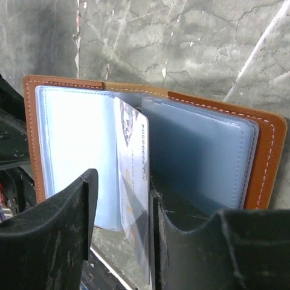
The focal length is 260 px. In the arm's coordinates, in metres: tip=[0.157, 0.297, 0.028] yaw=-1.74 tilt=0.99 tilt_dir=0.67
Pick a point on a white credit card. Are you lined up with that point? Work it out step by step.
White credit card: at (133, 151)
Spot straight below the gripper: (121, 176)
Gap right in the image ~ 0.019 m
Gap up in the image ~ 0.020 m
Image right, in the arm's axes = (cos(yaw), sin(yaw)) = (cos(-1.74), sin(-1.74)) = (-0.168, -0.986)
Image up, in the arm's axes = (-sin(yaw), cos(yaw)) = (0.986, -0.168)
Move = gap right * image right + gap up * image up = 0.019 * (-0.168, -0.986) + 0.020 * (0.986, -0.168) = (0.017, -0.022) m
Target = tip + move = (0.157, 0.297) + (0.017, -0.022) = (0.174, 0.275) m
Distance to move = sqrt(0.017**2 + (-0.022)**2) = 0.028 m
Lined up (within 0.02 m)? 0.028 >= 0.02, so no
